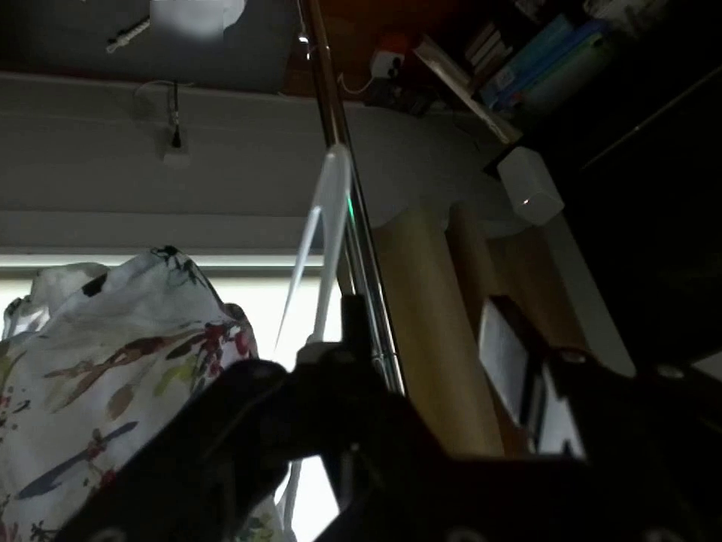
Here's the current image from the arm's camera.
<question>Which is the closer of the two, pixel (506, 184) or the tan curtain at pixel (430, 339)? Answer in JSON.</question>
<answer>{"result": "tan curtain at pixel (430, 339)"}</answer>
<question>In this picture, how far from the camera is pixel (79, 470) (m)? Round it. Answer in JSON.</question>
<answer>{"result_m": 0.28}</answer>
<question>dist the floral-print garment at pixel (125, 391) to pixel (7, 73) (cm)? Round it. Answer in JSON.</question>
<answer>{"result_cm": 193}</answer>
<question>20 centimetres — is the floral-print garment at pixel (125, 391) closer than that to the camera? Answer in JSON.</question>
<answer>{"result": false}</answer>
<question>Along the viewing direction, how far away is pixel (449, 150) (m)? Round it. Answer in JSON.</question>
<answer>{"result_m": 2.24}</answer>
